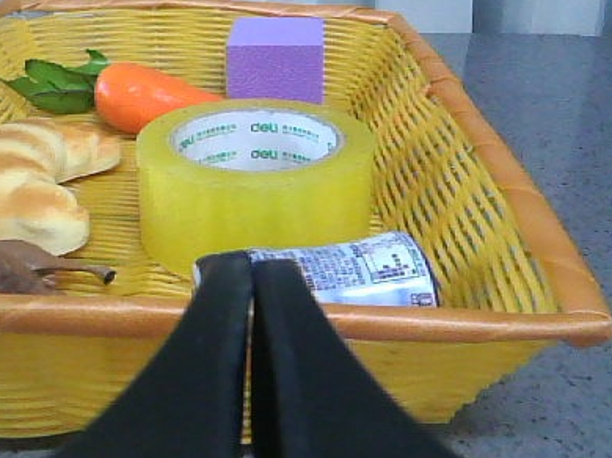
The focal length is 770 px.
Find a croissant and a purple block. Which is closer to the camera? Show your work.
Croissant: at (10, 170), depth ≈ 35.4 cm
Purple block: at (275, 52), depth ≈ 46.5 cm
Depths: 35.4 < 46.5
Closer to the camera: croissant
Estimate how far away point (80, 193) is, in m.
0.412
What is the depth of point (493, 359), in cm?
21.7
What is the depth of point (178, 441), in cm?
6.7
